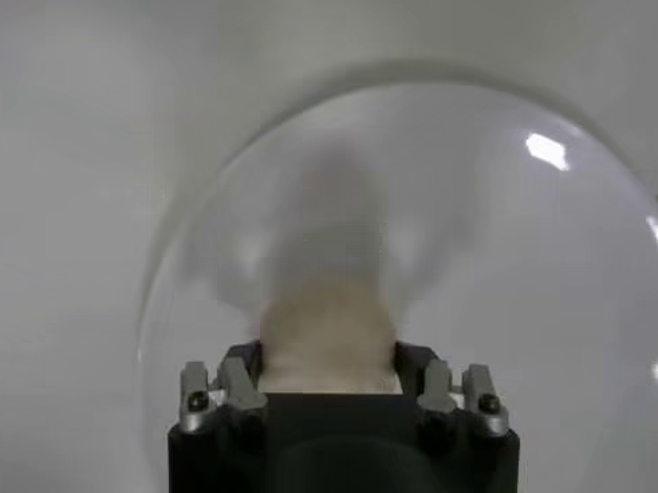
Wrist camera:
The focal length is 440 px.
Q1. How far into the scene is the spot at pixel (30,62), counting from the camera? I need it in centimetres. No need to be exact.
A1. 23 centimetres

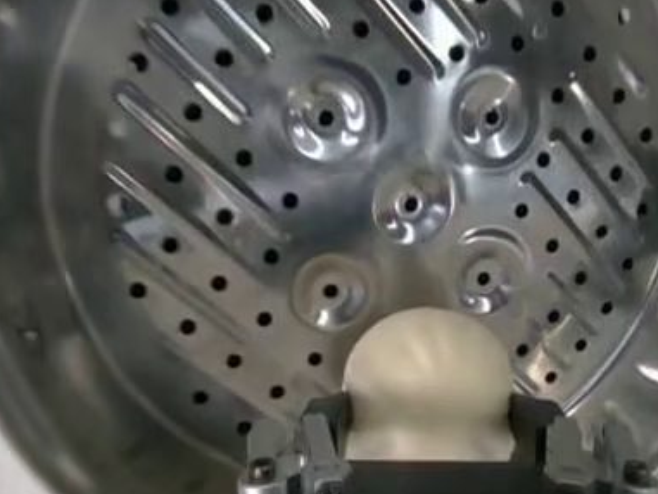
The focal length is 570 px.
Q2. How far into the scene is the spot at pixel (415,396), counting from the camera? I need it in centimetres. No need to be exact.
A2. 22 centimetres

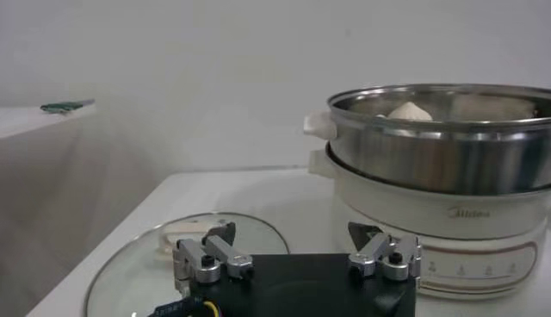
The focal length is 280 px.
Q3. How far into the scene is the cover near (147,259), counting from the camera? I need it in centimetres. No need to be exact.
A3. 44 centimetres

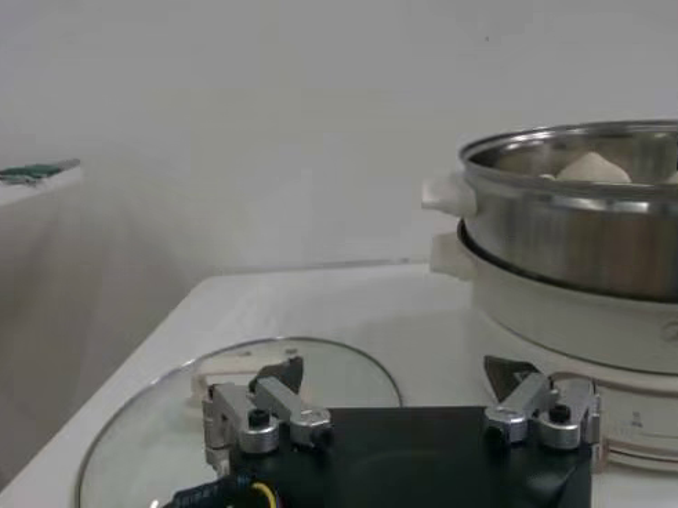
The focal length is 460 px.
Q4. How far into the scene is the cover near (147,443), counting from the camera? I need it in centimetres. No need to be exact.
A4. 42 centimetres

